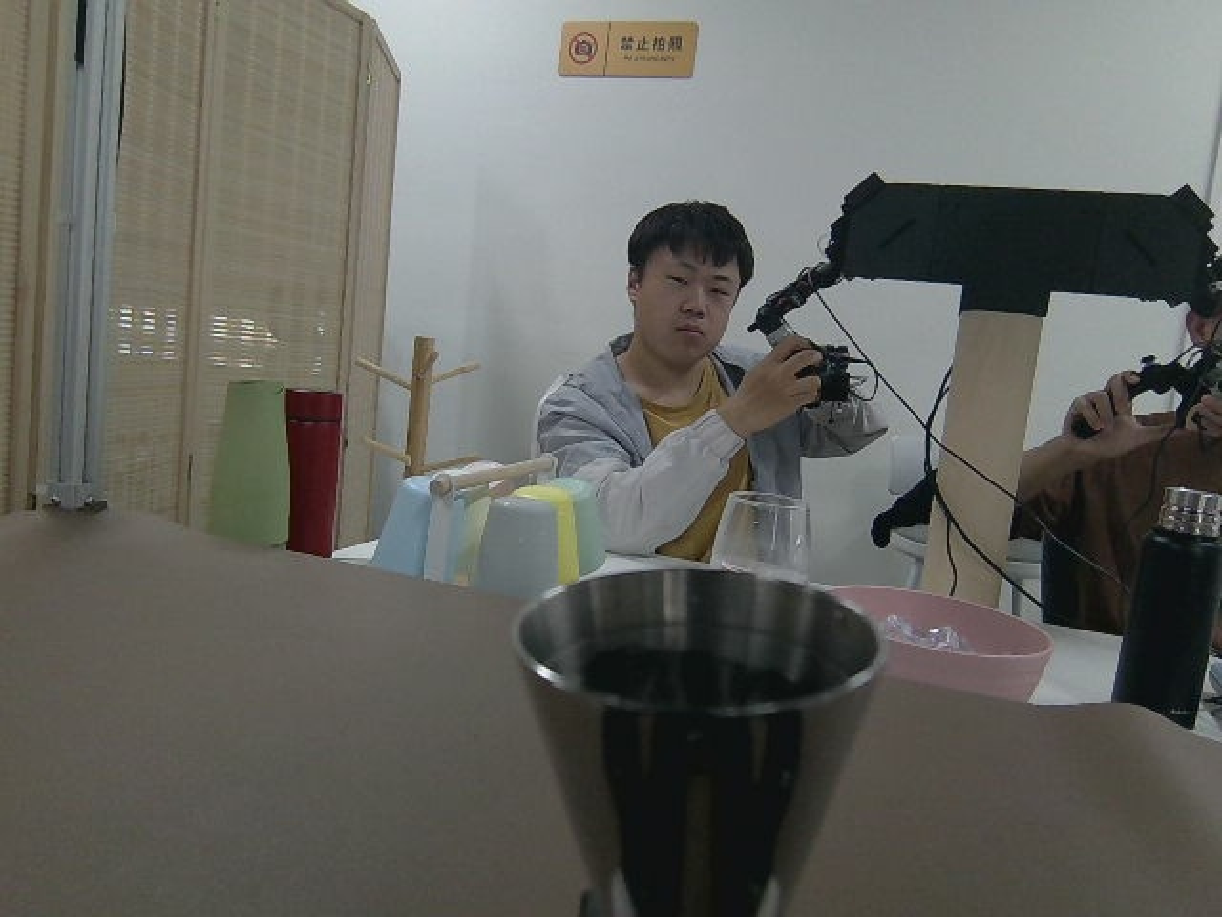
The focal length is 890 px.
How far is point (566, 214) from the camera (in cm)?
259.2
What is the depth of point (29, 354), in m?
1.188
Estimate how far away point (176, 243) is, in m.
1.482
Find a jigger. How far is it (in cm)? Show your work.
Location: (680, 830)
Endpoints: (547, 743), (850, 743)
Apparent size = 850 - 547 = 303 px
Physical size: about 4.4 cm
Distance from the camera = focal length * physical size / apparent size = 890 * 4.4 / 303 = 12.9 cm
